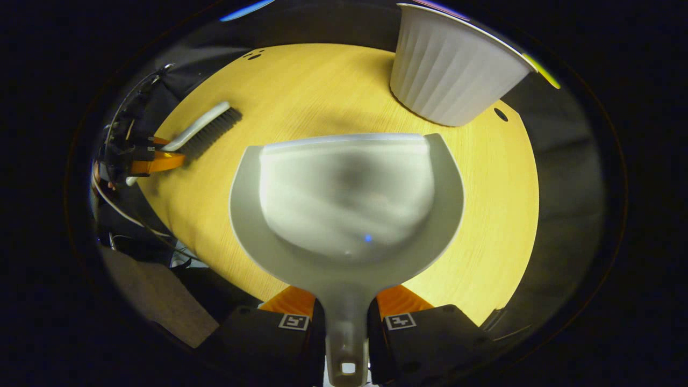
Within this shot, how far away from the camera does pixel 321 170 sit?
0.568 ft

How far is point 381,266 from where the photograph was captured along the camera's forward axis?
132 millimetres

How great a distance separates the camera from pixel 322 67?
29.8 cm

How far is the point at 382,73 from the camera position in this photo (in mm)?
291

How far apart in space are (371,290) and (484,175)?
284 mm

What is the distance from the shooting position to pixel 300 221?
164 mm

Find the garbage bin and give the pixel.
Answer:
(454, 75)

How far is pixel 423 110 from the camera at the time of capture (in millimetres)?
232

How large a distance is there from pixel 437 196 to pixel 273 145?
0.184 m

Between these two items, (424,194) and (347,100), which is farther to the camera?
(347,100)

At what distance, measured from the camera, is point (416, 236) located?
0.477 ft

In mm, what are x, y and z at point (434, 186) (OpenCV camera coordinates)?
(90, -13, 157)

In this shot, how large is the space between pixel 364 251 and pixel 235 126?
1.081ft

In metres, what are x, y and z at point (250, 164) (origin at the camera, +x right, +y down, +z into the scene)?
(-0.101, -0.040, 0.160)

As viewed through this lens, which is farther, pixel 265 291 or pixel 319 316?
pixel 265 291

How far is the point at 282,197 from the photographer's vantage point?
0.170m

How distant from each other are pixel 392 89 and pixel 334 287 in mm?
350
